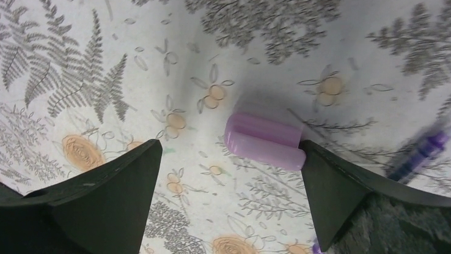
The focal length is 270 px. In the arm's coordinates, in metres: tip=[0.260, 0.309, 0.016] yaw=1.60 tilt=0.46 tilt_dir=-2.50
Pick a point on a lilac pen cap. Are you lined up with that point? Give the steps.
Lilac pen cap: at (266, 140)
Going straight down, the gripper lands at: (229, 143)
Error right in the image ≈ 0.020 m
Error up in the image ≈ 0.005 m
Image right, in the arm's axes = (cos(yaw), sin(yaw)) = (cos(1.60), sin(1.60)) = (-0.029, 1.000)
Image up, in the arm's axes = (-sin(yaw), cos(yaw)) = (-1.000, -0.029)
Move = error right × image right + error up × image up = 0.020 × (-0.029, 1.000) + 0.005 × (-1.000, -0.029) = (-0.006, 0.020) m
Target = tip + move = (0.260, 0.309) + (-0.006, 0.020) = (0.254, 0.329) m
Length of the move = √((-0.006)² + 0.020²) = 0.021 m
Lined up (within 0.02 m)? 0.021 ≥ 0.02, so no
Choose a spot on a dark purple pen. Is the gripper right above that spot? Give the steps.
Dark purple pen: at (422, 153)
Going straight down, the gripper lands at: (229, 143)
Error right in the image ≈ 0.096 m
Error up in the image ≈ 0.009 m, after correcting for the viewing angle (in raw pixels, the point is below the landing spot)
Image right, in the arm's axes = (cos(yaw), sin(yaw)) = (cos(1.60), sin(1.60)) = (-0.029, 1.000)
Image up, in the arm's axes = (-sin(yaw), cos(yaw)) = (-1.000, -0.029)
Move = error right × image right + error up × image up = 0.096 × (-0.029, 1.000) + 0.009 × (-1.000, -0.029) = (-0.012, 0.096) m
Target = tip + move = (0.260, 0.309) + (-0.012, 0.096) = (0.248, 0.405) m
Length of the move = √((-0.012)² + 0.096²) = 0.097 m
Lined up (within 0.02 m)? 0.097 ≥ 0.02, so no
